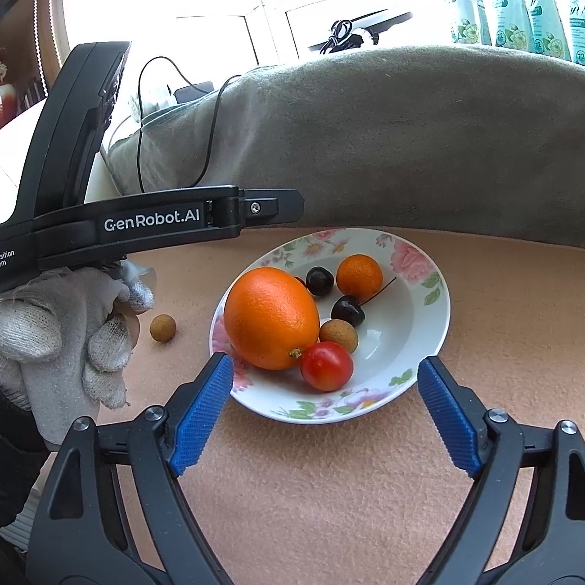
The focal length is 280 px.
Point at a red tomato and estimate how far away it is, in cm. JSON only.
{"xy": [326, 365], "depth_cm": 15.5}
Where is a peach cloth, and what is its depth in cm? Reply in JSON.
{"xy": [524, 360], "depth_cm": 15.1}
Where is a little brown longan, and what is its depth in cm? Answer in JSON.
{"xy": [163, 328], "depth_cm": 24.0}
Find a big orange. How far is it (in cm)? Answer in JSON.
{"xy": [272, 317], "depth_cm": 16.2}
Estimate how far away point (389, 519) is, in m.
0.106
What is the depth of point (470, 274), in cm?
21.2
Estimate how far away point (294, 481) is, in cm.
13.5
